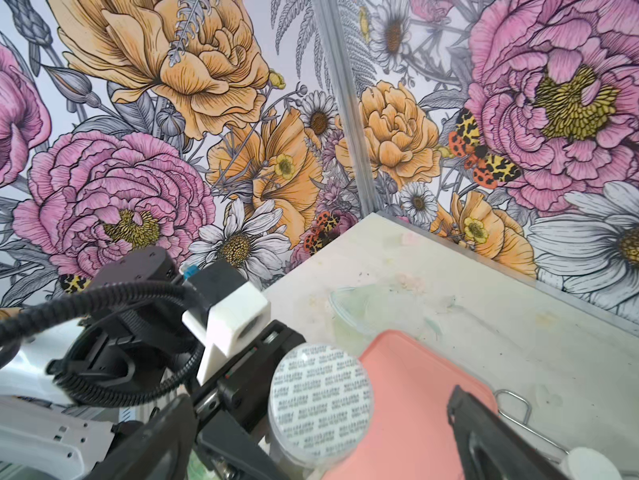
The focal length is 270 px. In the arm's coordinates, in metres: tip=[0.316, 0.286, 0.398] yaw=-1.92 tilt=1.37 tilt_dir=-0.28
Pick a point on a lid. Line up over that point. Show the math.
Lid: at (320, 399)
Going straight down, the gripper lands at: (354, 447)
Error right in the image ≈ -0.012 m
Error up in the image ≈ 0.017 m
Image right, in the arm's axes = (cos(yaw), sin(yaw)) = (cos(-1.92), sin(-1.92)) = (-0.342, -0.940)
Image up, in the arm's axes = (-sin(yaw), cos(yaw)) = (0.940, -0.342)
Move = error right × image right + error up × image up = -0.012 × (-0.342, -0.940) + 0.017 × (0.940, -0.342) = (0.020, 0.005) m
Target = tip + move = (0.316, 0.286) + (0.020, 0.005) = (0.336, 0.291) m
Length of the move = √(0.020² + 0.005²) = 0.021 m
Lined up before the move (within 0.02 m)? 0.021 ≥ 0.02, so no
